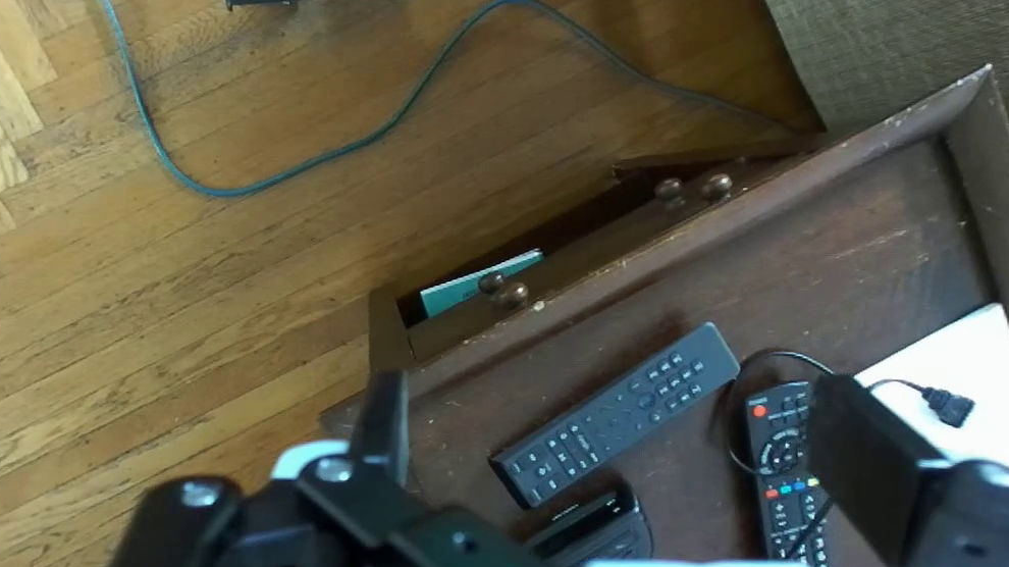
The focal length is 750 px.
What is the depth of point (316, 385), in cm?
119.4
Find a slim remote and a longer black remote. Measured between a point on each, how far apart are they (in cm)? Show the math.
Slim remote: at (621, 413), depth ≈ 51.3 cm
Longer black remote: at (789, 463), depth ≈ 53.2 cm
Offset across the image ≈ 12.9 cm
Depth offset = 53.2 − 51.3 = 1.9 cm
Distance = √(offset across the image² + depth offset²) = √(12.9² + 1.9²) = 13.0 cm
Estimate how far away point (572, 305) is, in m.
0.500
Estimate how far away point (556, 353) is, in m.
0.523
